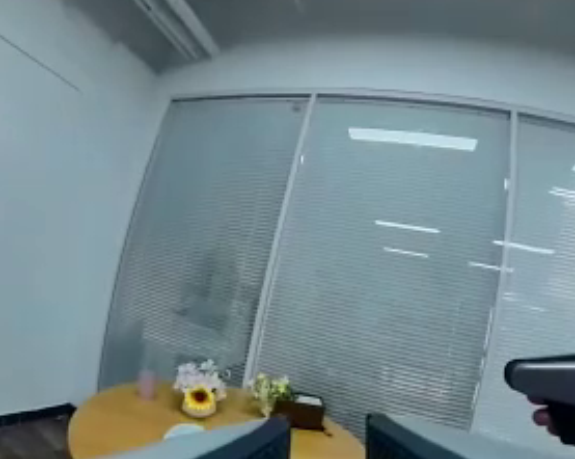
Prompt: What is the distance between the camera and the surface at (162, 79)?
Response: About 2.46 meters.

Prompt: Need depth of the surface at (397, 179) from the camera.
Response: About 1.55 meters.

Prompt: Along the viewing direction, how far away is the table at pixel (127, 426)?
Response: About 0.85 meters.

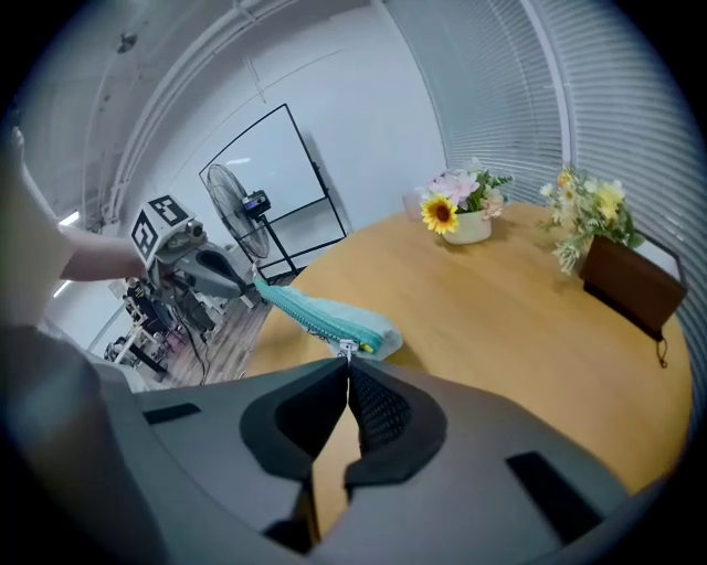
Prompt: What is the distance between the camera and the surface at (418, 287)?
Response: About 0.33 meters.

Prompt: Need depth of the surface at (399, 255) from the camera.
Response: About 0.44 meters.

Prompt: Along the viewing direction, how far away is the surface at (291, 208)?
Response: About 1.56 meters.

